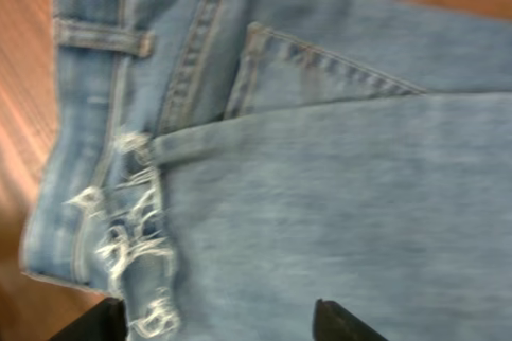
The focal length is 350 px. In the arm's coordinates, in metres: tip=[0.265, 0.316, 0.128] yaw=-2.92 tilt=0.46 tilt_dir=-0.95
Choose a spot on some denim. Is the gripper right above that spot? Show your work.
Denim: pixel (305, 155)
Spot straight below the gripper: (259, 239)
Gap right in the image: about 0.030 m
Gap up in the image: about 0.056 m
Image right, in the arm's axes = (cos(yaw), sin(yaw)) = (cos(-2.92), sin(-2.92)) = (-0.976, -0.220)
Image up, in the arm's axes = (-sin(yaw), cos(yaw)) = (0.220, -0.976)
Move = gap right * image right + gap up * image up = 0.030 * (-0.976, -0.220) + 0.056 * (0.220, -0.976) = (-0.017, -0.061) m
Target = tip + move = (0.265, 0.316) + (-0.017, -0.061) = (0.248, 0.255) m
Length of the move = sqrt((-0.017)^2 + (-0.061)^2) = 0.063 m
Lined up (within 0.02 m)? 0.063 >= 0.02, so no
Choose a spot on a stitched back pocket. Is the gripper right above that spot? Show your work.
Stitched back pocket: pixel (294, 74)
Spot straight below the gripper: (259, 239)
Gap right in the image: about 0.022 m
Gap up in the image: about 0.109 m
Image right, in the arm's axes = (cos(yaw), sin(yaw)) = (cos(-2.92), sin(-2.92)) = (-0.976, -0.220)
Image up, in the arm's axes = (-sin(yaw), cos(yaw)) = (0.220, -0.976)
Move = gap right * image right + gap up * image up = 0.022 * (-0.976, -0.220) + 0.109 * (0.220, -0.976) = (0.003, -0.111) m
Target = tip + move = (0.265, 0.316) + (0.003, -0.111) = (0.268, 0.205) m
Length of the move = sqrt(0.003^2 + (-0.111)^2) = 0.111 m
Lined up (within 0.02 m)? 0.111 >= 0.02, so no
